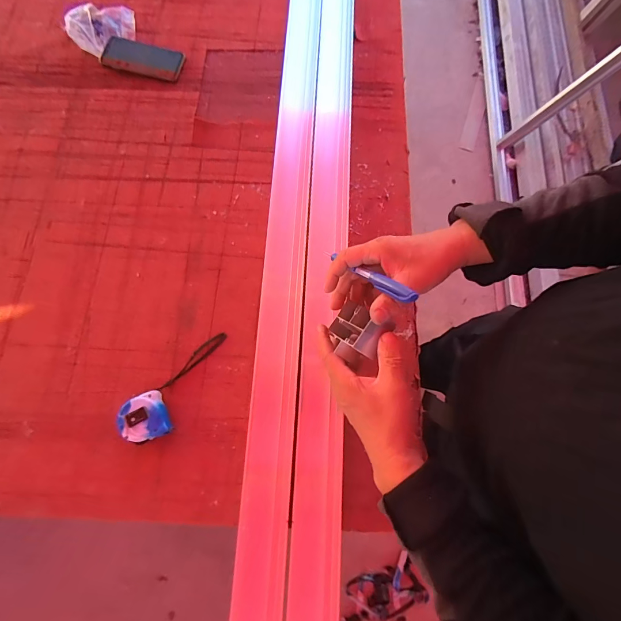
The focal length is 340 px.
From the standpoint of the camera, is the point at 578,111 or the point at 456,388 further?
the point at 578,111

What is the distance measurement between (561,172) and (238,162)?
150.6 cm

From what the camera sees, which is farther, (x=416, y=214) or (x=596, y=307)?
(x=416, y=214)

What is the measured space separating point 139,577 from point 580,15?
299.0 centimetres

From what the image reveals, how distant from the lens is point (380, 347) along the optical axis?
34.8 centimetres

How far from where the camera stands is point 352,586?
1.044 meters

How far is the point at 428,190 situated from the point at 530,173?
467mm

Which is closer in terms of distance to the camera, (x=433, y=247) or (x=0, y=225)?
(x=433, y=247)

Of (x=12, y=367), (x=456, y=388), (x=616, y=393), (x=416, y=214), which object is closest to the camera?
(x=616, y=393)

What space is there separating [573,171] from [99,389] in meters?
1.892

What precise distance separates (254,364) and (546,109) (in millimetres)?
1503

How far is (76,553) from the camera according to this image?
3.687 ft

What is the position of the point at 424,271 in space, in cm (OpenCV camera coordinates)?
(11.4, -3.9, 34.4)

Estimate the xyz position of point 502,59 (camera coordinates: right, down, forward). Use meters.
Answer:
(0.923, -1.209, 1.656)

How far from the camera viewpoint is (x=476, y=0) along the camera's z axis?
1786 millimetres

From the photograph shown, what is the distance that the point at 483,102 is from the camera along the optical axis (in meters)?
1.630

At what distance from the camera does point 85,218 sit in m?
0.642

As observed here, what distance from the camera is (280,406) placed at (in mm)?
562

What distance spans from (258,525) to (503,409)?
1.267 ft

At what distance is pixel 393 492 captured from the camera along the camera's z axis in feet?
1.049

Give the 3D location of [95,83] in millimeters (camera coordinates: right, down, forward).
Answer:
(-450, -476, 720)

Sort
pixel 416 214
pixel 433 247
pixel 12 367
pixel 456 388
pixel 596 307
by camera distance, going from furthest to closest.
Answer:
pixel 416 214
pixel 12 367
pixel 456 388
pixel 433 247
pixel 596 307

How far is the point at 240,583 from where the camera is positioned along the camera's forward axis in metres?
0.479
